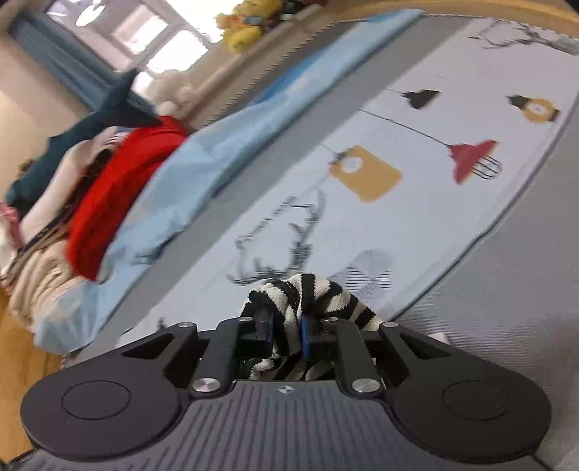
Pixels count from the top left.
depth at the point at <129, 65>: 54.2 in
nearest to cam (the point at <256, 386>|the point at <285, 34>): the point at <256, 386>
measured distance the point at <395, 428> to the point at <96, 124>: 39.8 in
depth reading for the point at <245, 40>: 37.5 in
further back: the point at <96, 124> or the point at <289, 47>: the point at <289, 47>
the point at <395, 428> camera distance: 1.6 in
